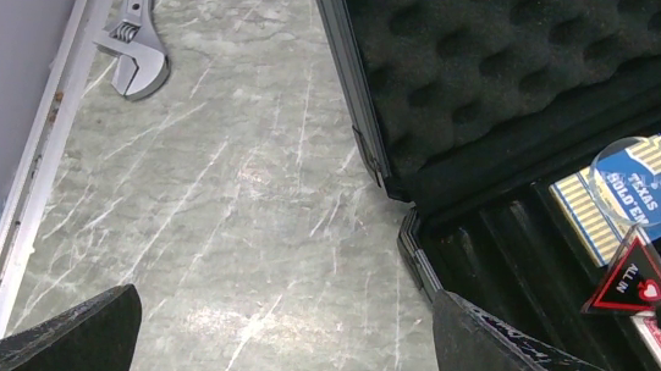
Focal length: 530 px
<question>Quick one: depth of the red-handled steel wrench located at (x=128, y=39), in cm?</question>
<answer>It's roughly 44.7 centimeters from the lens.</answer>
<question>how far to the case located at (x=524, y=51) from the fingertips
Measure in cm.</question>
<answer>The fingertips are 26.3 centimeters from the case located at (x=524, y=51).</answer>
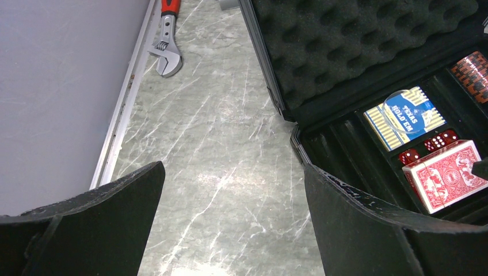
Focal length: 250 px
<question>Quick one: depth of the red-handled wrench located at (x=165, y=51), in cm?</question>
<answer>It's roughly 44.5 centimeters from the lens.</answer>
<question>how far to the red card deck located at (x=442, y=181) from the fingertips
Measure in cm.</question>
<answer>The fingertips are 31.9 centimeters from the red card deck located at (x=442, y=181).</answer>
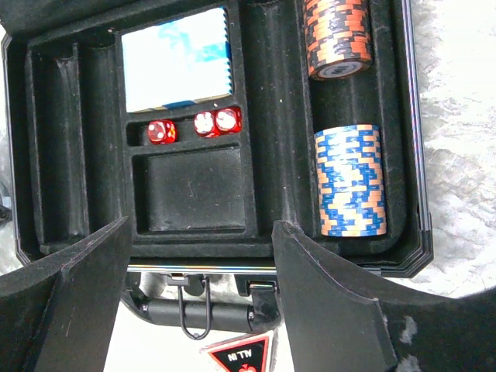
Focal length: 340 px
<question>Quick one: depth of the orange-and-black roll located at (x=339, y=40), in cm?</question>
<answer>It's roughly 20.2 centimeters from the lens.</answer>
